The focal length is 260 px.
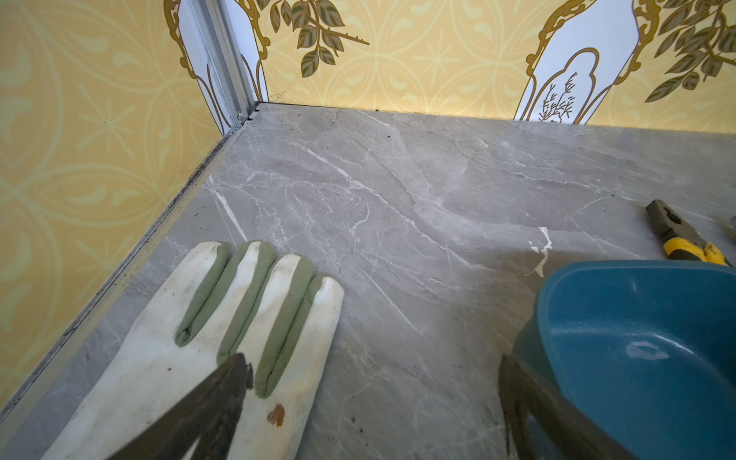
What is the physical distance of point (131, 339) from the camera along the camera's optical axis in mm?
174

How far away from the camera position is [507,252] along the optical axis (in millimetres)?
236

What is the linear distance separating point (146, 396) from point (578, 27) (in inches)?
22.97

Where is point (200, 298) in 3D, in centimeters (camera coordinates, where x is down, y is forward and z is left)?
(5.4, 19.3, 12.8)

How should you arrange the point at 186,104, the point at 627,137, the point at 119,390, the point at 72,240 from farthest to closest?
the point at 627,137
the point at 186,104
the point at 72,240
the point at 119,390

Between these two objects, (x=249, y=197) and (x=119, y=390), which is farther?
(x=249, y=197)

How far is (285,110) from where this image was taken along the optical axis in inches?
15.96

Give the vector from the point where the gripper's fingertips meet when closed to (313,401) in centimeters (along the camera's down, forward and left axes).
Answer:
(5.5, 6.7, 3.6)

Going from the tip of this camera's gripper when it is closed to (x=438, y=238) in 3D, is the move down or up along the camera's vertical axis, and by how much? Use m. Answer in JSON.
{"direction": "up", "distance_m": 0.036}

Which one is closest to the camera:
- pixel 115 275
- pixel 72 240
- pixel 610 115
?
pixel 72 240

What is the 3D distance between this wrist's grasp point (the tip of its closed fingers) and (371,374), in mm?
88

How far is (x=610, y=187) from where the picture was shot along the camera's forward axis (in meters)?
0.304

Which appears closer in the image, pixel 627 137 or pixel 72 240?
pixel 72 240

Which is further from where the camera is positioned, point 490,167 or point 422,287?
point 490,167

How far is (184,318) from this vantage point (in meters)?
0.183

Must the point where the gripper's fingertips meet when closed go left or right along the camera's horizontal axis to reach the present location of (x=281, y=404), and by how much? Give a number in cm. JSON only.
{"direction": "left", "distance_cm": 5.3}

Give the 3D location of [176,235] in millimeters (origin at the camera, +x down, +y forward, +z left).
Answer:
(12, 243, 184)

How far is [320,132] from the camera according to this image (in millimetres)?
370

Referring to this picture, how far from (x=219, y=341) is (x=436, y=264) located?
6.81 inches

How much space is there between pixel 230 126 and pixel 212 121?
33mm

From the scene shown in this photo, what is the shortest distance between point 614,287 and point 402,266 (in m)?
0.142

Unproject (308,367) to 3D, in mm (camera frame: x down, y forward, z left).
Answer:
(88, 167, 41)

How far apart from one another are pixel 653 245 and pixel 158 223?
535mm

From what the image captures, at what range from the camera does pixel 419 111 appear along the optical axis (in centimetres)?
44.8

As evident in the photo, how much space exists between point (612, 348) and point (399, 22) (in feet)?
1.366

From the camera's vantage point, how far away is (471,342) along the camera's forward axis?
18.4 centimetres

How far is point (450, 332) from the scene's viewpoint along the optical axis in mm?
188
